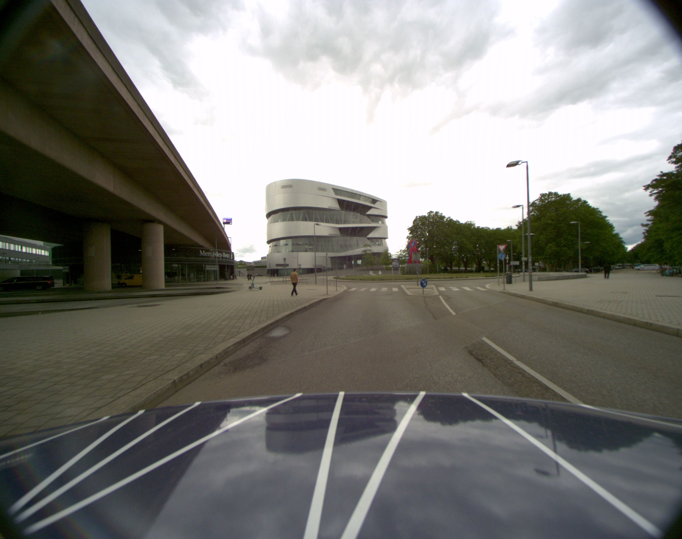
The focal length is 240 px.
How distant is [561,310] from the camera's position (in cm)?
843

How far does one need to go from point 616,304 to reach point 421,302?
6451 millimetres

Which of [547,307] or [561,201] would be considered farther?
[561,201]

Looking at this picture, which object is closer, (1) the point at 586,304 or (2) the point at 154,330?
(2) the point at 154,330

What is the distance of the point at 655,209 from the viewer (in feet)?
100

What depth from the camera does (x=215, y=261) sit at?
5293 cm

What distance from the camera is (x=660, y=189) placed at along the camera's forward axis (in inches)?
986

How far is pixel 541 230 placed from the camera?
59.9m

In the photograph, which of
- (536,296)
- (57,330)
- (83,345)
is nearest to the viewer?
(83,345)

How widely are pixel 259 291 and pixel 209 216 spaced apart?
23924mm

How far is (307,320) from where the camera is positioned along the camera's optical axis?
8.51 meters

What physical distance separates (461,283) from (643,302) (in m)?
16.1

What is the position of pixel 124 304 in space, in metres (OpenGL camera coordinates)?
(-11.70, -1.75, -12.87)

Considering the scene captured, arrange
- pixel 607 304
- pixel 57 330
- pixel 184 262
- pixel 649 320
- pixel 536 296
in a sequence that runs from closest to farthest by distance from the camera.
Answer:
1. pixel 649 320
2. pixel 57 330
3. pixel 607 304
4. pixel 536 296
5. pixel 184 262

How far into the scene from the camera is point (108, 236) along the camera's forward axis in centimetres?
2561

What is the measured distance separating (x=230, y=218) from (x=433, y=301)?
59.4 meters

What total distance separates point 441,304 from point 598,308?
4845 millimetres

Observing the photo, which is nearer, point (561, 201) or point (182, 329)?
point (182, 329)

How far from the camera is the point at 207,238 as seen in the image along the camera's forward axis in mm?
56048

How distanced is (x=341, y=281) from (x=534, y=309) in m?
33.5

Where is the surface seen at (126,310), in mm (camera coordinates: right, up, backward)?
(-8852, -1581, -9815)

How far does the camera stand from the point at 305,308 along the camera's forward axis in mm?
10223

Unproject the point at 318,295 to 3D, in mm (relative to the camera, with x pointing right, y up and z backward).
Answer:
(-1738, -1698, -17590)
